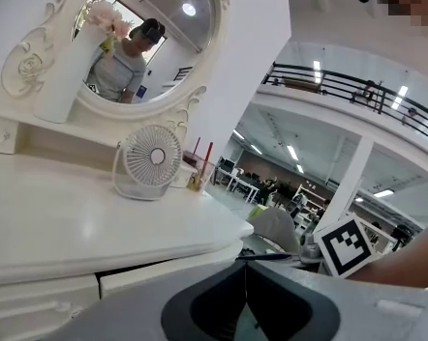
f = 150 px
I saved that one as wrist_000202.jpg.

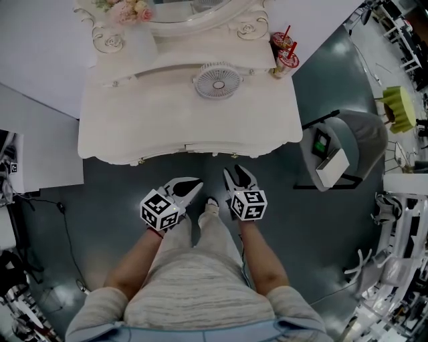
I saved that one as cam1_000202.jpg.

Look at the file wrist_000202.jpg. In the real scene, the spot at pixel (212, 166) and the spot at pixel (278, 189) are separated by 3.79 meters, point to point.
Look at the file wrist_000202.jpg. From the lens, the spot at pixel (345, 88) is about 2.17 meters away.
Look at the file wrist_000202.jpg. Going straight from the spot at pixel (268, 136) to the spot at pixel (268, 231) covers 3.51 meters.
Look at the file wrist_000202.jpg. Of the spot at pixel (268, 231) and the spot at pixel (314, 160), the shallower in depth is the spot at pixel (268, 231).
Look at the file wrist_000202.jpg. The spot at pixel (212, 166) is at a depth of 0.65 meters.
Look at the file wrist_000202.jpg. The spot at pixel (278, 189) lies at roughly 3.91 meters from the camera.
